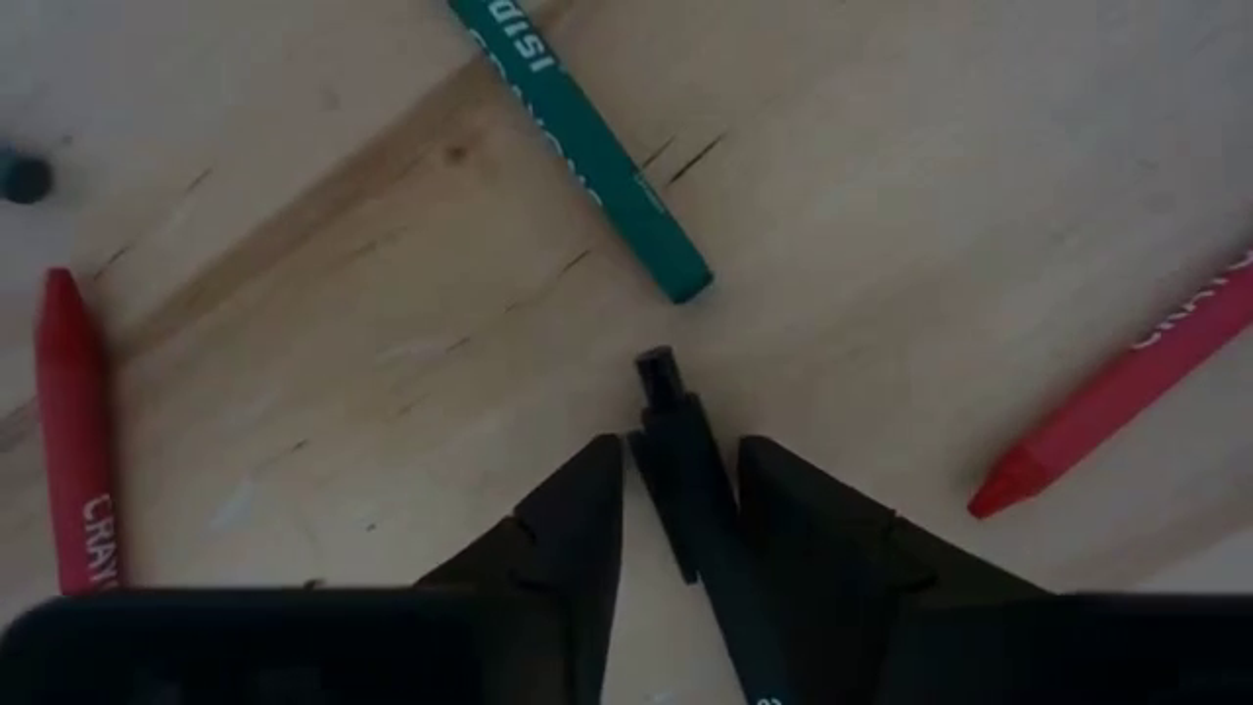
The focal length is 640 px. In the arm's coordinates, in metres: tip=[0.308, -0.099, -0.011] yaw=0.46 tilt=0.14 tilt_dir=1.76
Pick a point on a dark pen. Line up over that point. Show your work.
Dark pen: pixel (674, 498)
Where the gripper would land: (689, 468)
Error right in the image ≈ -0.004 m
Error up in the image ≈ -0.005 m
Image right, in the arm's axes = (cos(yaw), sin(yaw)) = (cos(0.46), sin(0.46)) = (0.896, 0.444)
Image up, in the arm's axes = (-sin(yaw), cos(yaw)) = (-0.444, 0.896)
Move = error right × image right + error up × image up = -0.004 × (0.896, 0.444) + (-0.005) × (-0.444, 0.896) = (-0.001, -0.006) m
Goal = tip + move = (0.308, -0.099) + (-0.001, -0.006) = (0.307, -0.105) m
Length of the move = √((-0.001)² + (-0.006)²) = 0.006 m
Lined up before moving (within 0.02 m)? 0.006 < 0.02, so yes
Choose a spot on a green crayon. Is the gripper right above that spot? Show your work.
Green crayon: pixel (586, 145)
Where the gripper would land: (689, 468)
Error right in the image ≈ -0.017 m
Error up in the image ≈ 0.052 m
Image right, in the arm's axes = (cos(yaw), sin(yaw)) = (cos(0.46), sin(0.46)) = (0.896, 0.444)
Image up, in the arm's axes = (-sin(yaw), cos(yaw)) = (-0.444, 0.896)
Move = error right × image right + error up × image up = -0.017 × (0.896, 0.444) + 0.052 × (-0.444, 0.896) = (-0.038, 0.039) m
Goal = tip + move = (0.308, -0.099) + (-0.038, 0.039) = (0.270, -0.060) m
Length of the move = √((-0.038)² + 0.039²) = 0.054 m
Lined up (within 0.02 m)? 0.054 ≥ 0.02, so no
